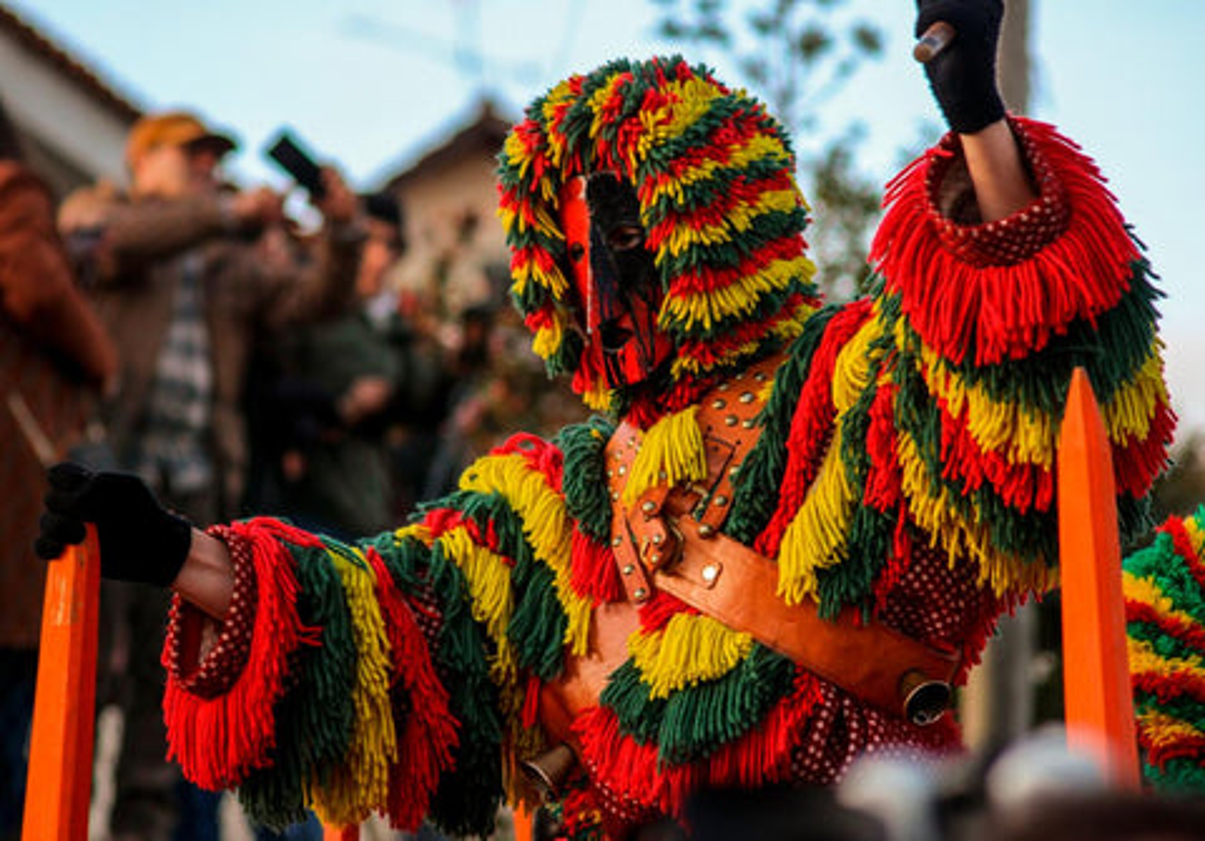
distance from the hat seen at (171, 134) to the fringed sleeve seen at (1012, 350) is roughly 10 ft
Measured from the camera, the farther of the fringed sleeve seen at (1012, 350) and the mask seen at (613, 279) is the mask.
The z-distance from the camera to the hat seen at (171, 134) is 16 ft.
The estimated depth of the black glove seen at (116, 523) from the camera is 8 ft.
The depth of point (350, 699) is 8 ft.
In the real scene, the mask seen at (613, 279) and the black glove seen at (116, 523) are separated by 2 ft, point to point.
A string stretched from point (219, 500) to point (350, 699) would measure 6 ft.
